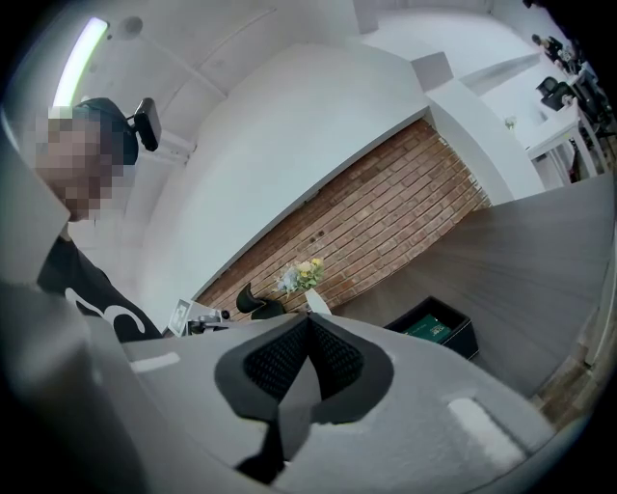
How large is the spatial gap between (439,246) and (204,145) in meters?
1.959

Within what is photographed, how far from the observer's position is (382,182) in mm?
753

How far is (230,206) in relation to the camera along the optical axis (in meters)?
0.935

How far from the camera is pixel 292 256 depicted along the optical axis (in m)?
0.948

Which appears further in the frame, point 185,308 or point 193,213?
point 193,213

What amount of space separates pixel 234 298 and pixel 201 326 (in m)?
1.146

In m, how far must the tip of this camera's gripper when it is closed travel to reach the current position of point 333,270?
0.781

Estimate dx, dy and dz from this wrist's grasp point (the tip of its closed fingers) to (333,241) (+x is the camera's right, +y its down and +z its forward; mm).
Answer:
(147, -69, 754)

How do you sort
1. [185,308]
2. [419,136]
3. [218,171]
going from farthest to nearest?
[218,171], [419,136], [185,308]

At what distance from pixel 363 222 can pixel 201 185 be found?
134.1 cm

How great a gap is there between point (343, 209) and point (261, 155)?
2.086 ft

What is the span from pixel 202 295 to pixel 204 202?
3.196 ft

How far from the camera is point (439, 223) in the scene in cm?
65.5

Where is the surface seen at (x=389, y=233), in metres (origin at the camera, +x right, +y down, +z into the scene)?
(0.449, -0.058, 0.754)

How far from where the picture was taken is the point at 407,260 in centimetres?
72.5

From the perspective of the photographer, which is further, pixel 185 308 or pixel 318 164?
pixel 318 164

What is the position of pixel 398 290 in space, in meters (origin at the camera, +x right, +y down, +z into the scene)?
(0.372, 0.195, 0.540)

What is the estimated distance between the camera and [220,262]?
39.44 inches

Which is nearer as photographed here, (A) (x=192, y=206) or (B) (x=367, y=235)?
(B) (x=367, y=235)

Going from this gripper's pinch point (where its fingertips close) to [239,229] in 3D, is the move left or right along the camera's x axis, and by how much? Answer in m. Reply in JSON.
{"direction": "left", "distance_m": 0.464}

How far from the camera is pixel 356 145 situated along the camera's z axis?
2.192 feet

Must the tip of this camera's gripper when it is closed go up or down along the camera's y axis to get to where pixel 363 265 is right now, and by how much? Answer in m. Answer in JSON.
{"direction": "down", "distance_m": 0.070}

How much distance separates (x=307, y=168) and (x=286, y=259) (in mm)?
578

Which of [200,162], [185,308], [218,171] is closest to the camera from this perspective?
[185,308]

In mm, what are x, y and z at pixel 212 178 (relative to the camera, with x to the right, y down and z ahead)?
(-788, -540, 996)

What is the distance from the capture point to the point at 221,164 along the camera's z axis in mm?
964

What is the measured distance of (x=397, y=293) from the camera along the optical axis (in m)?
0.525
